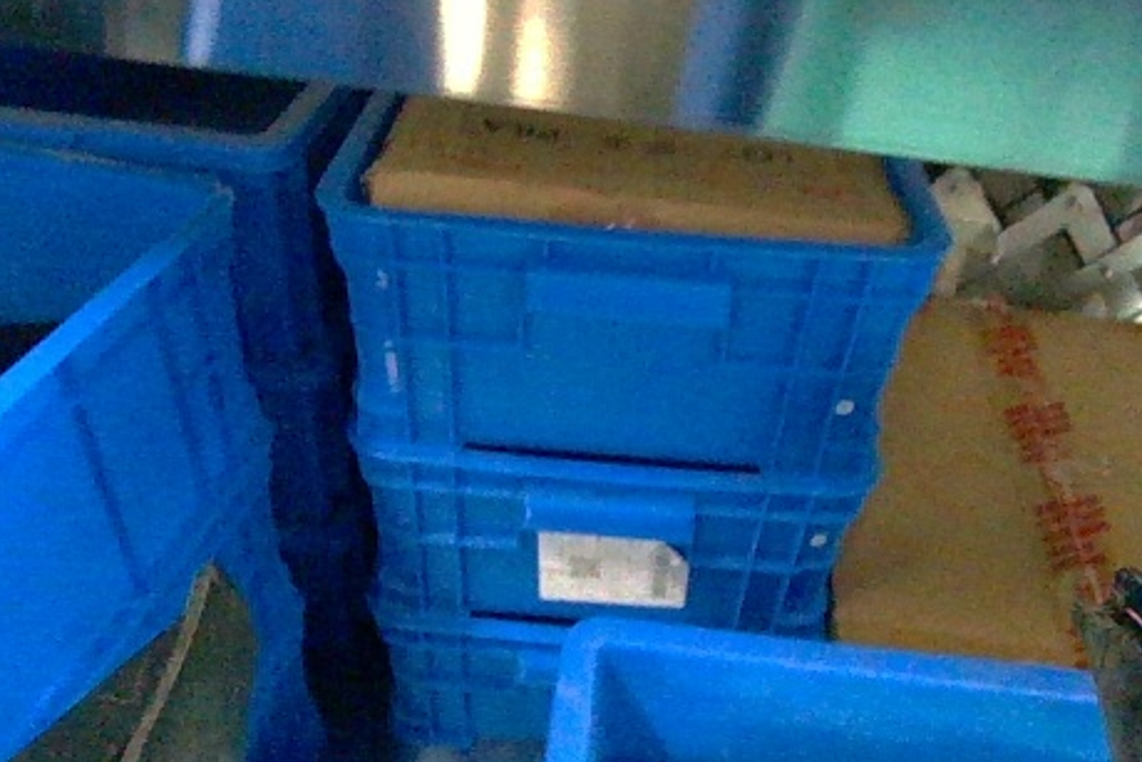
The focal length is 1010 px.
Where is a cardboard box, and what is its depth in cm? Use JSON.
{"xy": [463, 160], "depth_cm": 54.4}
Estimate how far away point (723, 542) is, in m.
0.621
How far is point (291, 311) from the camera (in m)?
0.605
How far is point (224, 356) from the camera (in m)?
0.531
